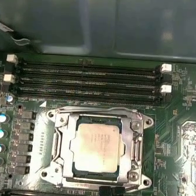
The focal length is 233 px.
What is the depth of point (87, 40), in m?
0.21
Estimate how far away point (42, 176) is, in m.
0.21
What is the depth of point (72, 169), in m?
0.21
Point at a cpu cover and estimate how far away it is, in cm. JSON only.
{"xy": [130, 152], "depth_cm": 21.1}
